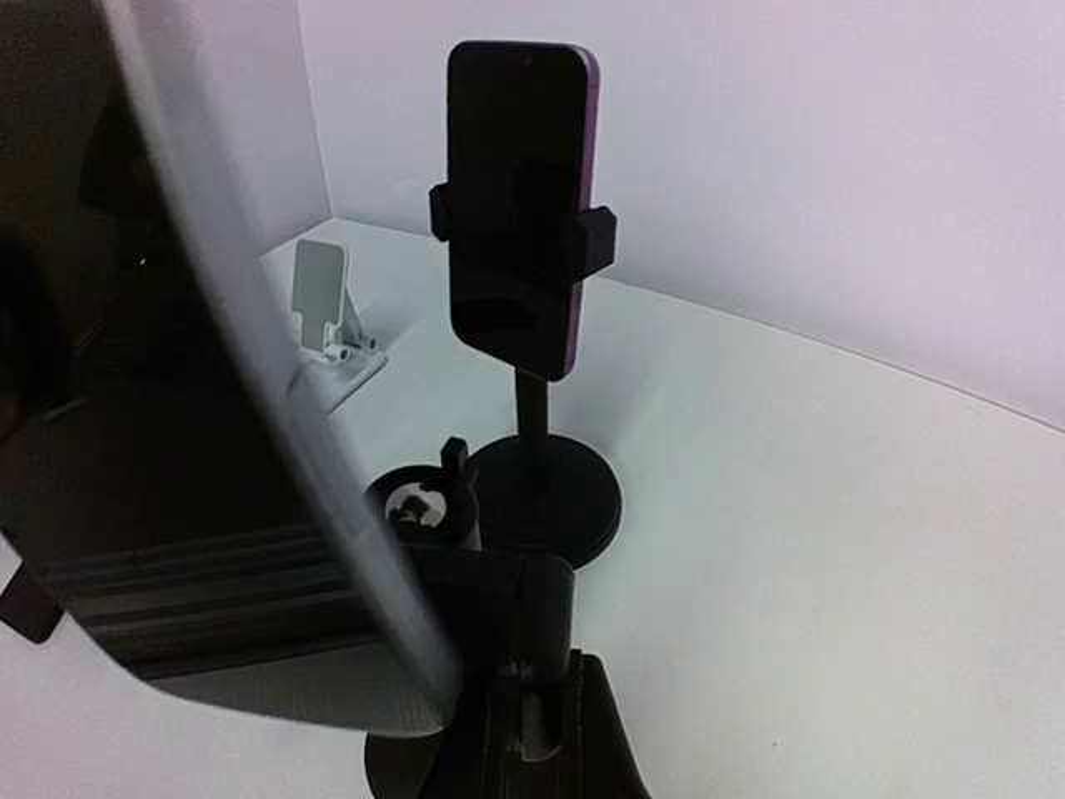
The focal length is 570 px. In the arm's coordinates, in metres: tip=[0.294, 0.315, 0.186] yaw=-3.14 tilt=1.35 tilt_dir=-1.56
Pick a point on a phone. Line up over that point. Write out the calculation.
Phone: pixel (523, 100)
Going straight down, the gripper lands at: (517, 692)
Error right in the picture ≈ 0.006 m
Error up in the picture ≈ 0.188 m
Picture right, in the arm's axes = (cos(yaw), sin(yaw)) = (cos(-3.14), sin(-3.14)) = (-1.000, -0.002)
Picture up, in the arm's axes = (-sin(yaw), cos(yaw)) = (0.002, -1.000)
Move = error right · picture right + error up · picture up = 0.006 · (-1.000, -0.002) + 0.188 · (0.002, -1.000) = (-0.006, -0.188) m
Target = tip + move = (0.294, 0.315) + (-0.006, -0.188) = (0.288, 0.127) m
Distance to move = √((-0.006)² + (-0.188)²) = 0.188 m
Lined up to begin with (within 0.02 m)? 0.188 ≥ 0.02, so no
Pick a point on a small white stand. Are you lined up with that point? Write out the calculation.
Small white stand: pixel (341, 357)
Going straight down, the gripper lands at: (517, 692)
Error right in the picture ≈ -0.148 m
Error up in the picture ≈ 0.335 m
Picture right, in the arm's axes = (cos(yaw), sin(yaw)) = (cos(-3.14), sin(-3.14)) = (-1.000, -0.002)
Picture up, in the arm's axes = (-sin(yaw), cos(yaw)) = (0.002, -1.000)
Move = error right · picture right + error up · picture up = -0.148 · (-1.000, -0.002) + 0.335 · (0.002, -1.000) = (0.149, -0.335) m
Target = tip + move = (0.294, 0.315) + (0.149, -0.335) = (0.443, -0.020) m
Distance to move = √(0.149² + (-0.335)²) = 0.367 m
Lined up (within 0.02 m)? 0.367 ≥ 0.02, so no
